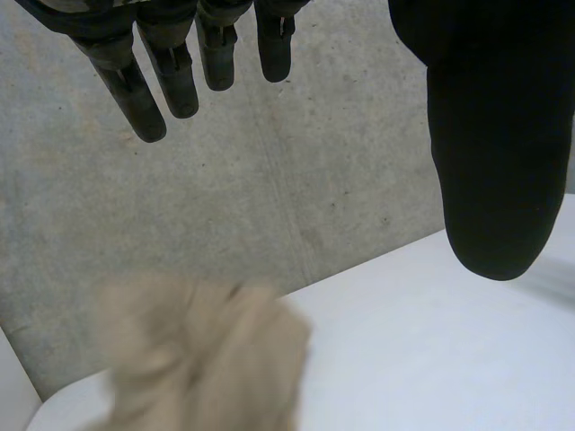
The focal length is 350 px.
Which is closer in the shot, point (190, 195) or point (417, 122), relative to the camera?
point (190, 195)

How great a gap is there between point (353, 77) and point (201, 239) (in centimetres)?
46.5

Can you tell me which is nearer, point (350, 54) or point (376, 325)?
point (376, 325)

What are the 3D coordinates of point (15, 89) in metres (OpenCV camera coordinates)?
(-0.460, -0.218, 0.590)

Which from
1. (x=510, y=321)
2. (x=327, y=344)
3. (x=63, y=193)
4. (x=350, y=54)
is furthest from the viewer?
(x=350, y=54)

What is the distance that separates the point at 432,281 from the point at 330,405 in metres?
0.312

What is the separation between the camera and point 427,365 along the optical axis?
0.440 metres

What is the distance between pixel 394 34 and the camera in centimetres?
75.9

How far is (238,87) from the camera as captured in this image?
687mm

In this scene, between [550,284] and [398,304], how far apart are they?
221 mm

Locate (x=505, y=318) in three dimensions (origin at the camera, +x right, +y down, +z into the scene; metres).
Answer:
(0.295, 0.136, 0.476)

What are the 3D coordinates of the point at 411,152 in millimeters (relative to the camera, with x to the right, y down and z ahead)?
(282, -153, 810)

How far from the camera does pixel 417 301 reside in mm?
584

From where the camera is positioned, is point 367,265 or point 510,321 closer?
point 510,321

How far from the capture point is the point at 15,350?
25.49 inches

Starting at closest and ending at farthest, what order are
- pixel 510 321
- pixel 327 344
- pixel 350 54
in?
pixel 510 321
pixel 327 344
pixel 350 54

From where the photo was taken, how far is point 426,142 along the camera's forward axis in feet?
2.694

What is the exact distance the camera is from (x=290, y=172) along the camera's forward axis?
740 mm

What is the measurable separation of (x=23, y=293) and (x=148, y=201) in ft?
0.906

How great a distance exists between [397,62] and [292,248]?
46.8cm

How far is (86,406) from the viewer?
1.934ft

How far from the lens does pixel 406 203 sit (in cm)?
82.7

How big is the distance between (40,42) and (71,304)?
466 millimetres
